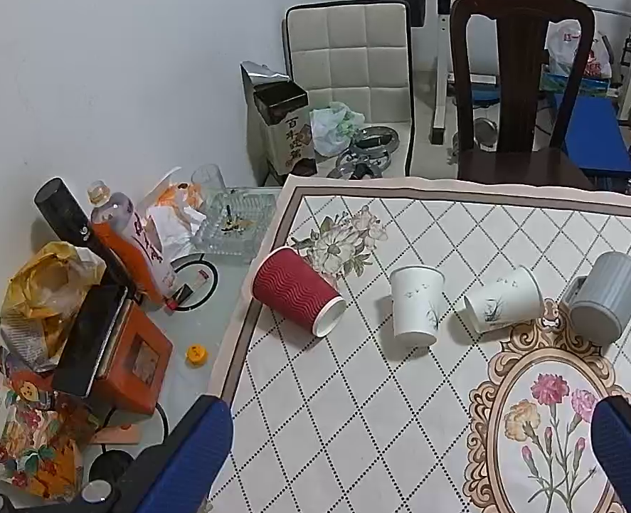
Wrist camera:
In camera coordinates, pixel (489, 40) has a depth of 82.1in.
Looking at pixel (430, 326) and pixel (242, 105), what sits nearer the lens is pixel (430, 326).
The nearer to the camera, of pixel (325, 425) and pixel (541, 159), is pixel (325, 425).
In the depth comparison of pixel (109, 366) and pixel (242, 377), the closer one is pixel (109, 366).
